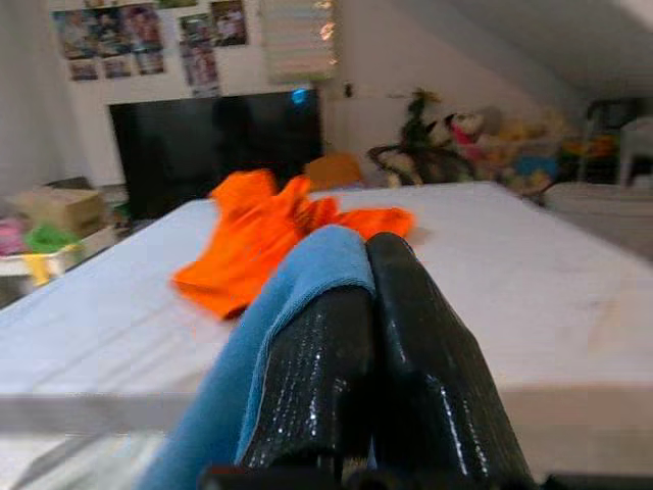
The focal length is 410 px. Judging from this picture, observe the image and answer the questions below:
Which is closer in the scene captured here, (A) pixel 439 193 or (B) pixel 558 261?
(B) pixel 558 261

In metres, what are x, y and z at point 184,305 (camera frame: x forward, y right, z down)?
(0.410, -0.139, 0.066)

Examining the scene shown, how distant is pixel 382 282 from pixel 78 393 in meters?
0.304

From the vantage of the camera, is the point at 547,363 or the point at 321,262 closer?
the point at 321,262

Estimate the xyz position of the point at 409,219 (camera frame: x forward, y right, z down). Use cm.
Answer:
(60.8, 12.3, -2.8)

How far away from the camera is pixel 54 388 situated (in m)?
0.291

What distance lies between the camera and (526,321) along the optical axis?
36.1 centimetres

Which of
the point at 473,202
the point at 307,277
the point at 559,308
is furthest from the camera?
the point at 473,202

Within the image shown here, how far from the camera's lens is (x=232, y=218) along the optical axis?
0.493 meters

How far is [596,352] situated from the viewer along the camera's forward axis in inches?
12.30

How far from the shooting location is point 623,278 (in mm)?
436

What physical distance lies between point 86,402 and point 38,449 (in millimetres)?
1266

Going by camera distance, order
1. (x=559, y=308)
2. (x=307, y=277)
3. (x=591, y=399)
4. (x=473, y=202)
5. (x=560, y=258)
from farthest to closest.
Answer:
(x=473, y=202)
(x=560, y=258)
(x=559, y=308)
(x=591, y=399)
(x=307, y=277)

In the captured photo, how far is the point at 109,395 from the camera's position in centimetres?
29.3

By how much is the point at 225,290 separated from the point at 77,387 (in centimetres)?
14.2

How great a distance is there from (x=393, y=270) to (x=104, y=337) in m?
0.352

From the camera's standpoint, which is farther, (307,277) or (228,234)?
(228,234)

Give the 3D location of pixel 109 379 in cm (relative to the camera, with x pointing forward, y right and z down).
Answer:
(29.3, -15.2, 9.9)

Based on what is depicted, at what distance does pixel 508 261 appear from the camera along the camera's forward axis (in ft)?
1.614

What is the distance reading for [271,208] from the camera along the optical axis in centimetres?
49.5

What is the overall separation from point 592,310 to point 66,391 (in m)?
0.433

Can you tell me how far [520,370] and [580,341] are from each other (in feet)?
0.221

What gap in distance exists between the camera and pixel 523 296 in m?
0.405
